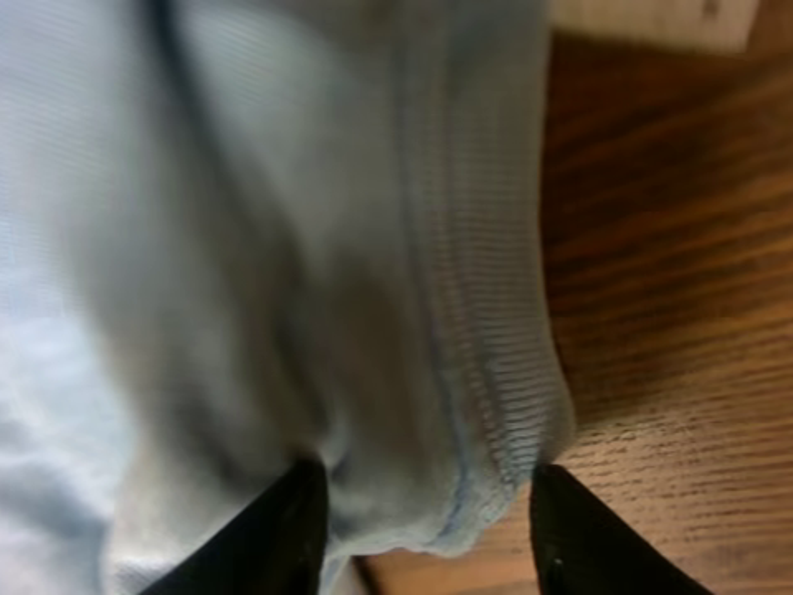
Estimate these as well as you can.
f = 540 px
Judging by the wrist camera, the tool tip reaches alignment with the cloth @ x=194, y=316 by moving up.
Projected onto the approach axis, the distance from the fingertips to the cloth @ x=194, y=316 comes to 1.7 centimetres.
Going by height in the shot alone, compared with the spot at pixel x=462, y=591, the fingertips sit higher.
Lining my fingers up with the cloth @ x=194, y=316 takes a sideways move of 4.3 centimetres left.
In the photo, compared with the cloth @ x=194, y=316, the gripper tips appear lower.
